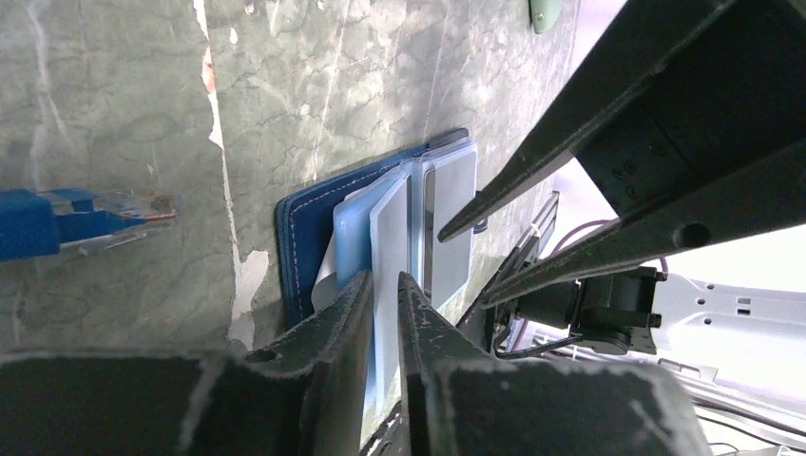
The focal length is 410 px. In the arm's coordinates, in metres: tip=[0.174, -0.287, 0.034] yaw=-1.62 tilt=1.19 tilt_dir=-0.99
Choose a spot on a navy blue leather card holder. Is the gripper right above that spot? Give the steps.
Navy blue leather card holder: pixel (303, 213)
Where the gripper would land: (332, 266)
Offset right in the picture ≈ -0.020 m
Offset up in the picture ≈ 0.027 m
Picture right, in the arm's axes = (cos(yaw), sin(yaw)) = (cos(-1.62), sin(-1.62)) = (-0.049, -0.999)
Picture up, in the arm's axes = (-sin(yaw), cos(yaw)) = (0.999, -0.049)
Move = offset right × picture right + offset up × picture up = -0.020 × (-0.049, -0.999) + 0.027 × (0.999, -0.049) = (0.028, 0.019) m
New position = tip + move = (0.174, -0.287) + (0.028, 0.019) = (0.202, -0.268) m
Length of the move = √(0.028² + 0.019²) = 0.034 m
Lined up (within 0.02 m)? 0.034 ≥ 0.02, so no
